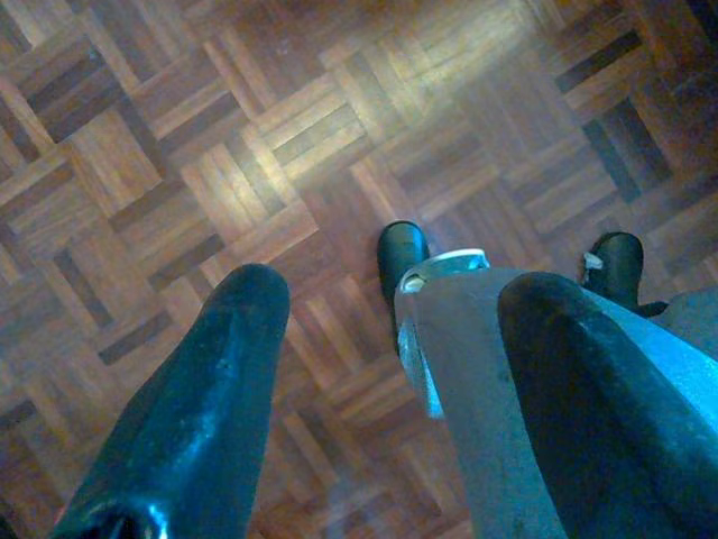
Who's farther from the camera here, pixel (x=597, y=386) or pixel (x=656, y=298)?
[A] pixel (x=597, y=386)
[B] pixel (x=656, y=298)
[B]
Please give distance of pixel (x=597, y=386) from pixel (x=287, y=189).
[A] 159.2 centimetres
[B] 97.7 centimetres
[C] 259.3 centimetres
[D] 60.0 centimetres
[D]
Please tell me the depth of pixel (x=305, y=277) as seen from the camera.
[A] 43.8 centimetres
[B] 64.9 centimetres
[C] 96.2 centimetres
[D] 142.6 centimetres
[B]
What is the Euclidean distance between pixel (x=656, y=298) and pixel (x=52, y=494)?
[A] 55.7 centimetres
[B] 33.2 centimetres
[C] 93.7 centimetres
[C]
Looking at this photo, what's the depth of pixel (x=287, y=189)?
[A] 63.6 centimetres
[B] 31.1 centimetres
[A]
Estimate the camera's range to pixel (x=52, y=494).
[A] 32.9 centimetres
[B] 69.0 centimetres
[B]
